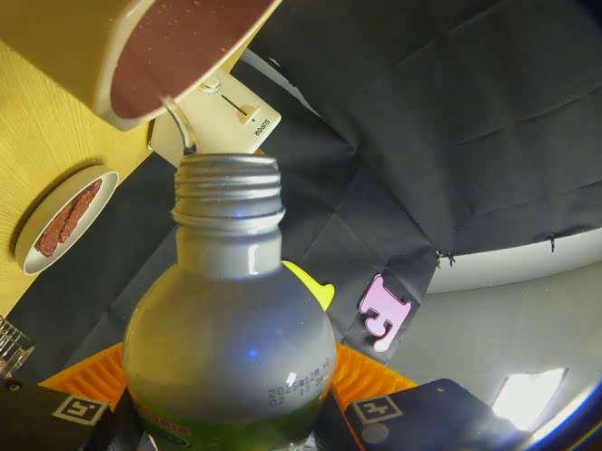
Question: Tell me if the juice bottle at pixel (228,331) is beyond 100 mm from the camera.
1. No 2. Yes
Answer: 1. No

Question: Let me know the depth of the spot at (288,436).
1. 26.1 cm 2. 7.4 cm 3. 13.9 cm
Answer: 2. 7.4 cm

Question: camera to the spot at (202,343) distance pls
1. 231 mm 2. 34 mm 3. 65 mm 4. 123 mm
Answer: 3. 65 mm

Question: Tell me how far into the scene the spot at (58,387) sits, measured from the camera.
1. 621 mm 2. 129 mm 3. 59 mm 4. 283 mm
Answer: 3. 59 mm

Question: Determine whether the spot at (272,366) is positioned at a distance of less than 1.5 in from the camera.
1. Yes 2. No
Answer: 2. No

